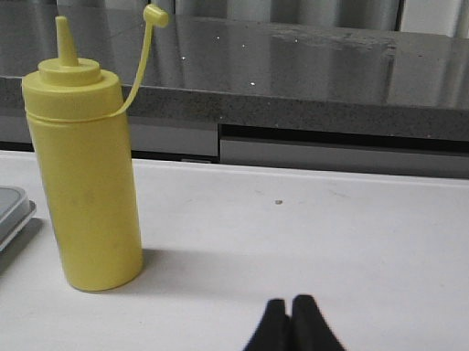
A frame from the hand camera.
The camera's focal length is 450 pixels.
In this wrist-cam shot, is the scale near [16, 209] right of the fingers? Answer yes or no.
No.
How big a vertical shift, in the gripper's own frame, aims the gripper at the bottle near [76, 109], in centimeters? Reply in plain English.
Shift 2.9 cm up to line up.
Relative to where the hand is now, is the bottle near [76, 109] left or right? Reply in plain English.
Left, I think.
